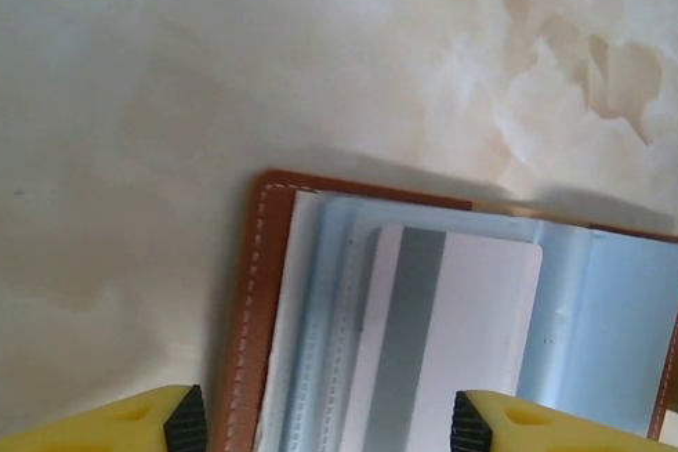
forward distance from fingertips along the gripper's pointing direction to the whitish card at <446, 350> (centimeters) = 3.6
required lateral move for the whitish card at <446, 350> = right
